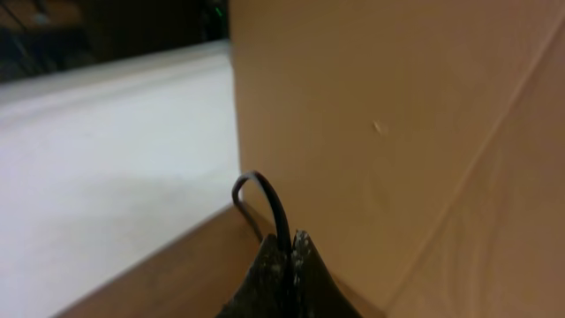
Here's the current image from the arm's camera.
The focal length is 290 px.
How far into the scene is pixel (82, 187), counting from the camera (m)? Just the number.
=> 0.423
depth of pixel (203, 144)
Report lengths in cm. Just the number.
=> 56.1
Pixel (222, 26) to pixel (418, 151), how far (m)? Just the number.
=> 0.381
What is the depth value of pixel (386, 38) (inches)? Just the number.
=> 12.2
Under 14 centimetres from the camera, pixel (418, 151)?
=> no
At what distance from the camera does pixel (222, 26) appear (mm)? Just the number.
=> 501
